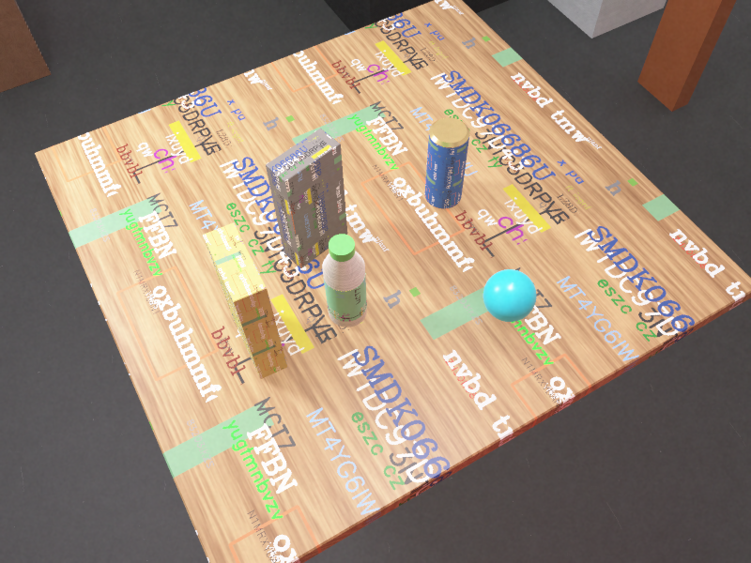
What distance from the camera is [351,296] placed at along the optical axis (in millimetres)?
862

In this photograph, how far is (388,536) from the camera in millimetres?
1464

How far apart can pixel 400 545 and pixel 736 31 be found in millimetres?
1947

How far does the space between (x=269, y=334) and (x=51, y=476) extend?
100.3cm

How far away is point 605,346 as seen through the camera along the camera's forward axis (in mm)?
901

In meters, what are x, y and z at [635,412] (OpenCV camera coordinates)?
(0.583, 0.294, 1.603)

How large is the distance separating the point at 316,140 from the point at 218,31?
66.41 inches

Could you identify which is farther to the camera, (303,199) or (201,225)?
(201,225)

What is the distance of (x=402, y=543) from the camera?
4.776 feet

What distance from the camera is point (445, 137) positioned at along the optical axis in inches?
36.15

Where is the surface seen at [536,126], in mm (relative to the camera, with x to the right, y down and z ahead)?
(251, -242, 1112)

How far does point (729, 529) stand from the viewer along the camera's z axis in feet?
4.79

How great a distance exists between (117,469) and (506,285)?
106.5 centimetres

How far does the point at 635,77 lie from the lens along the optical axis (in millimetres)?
2196

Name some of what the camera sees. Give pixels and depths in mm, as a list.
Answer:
- bottle [344,282]: 835 mm
- box [309,196]: 875 mm

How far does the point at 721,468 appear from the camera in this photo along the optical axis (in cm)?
153.0

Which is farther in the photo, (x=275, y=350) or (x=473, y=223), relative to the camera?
(x=473, y=223)

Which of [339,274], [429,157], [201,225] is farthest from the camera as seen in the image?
[201,225]
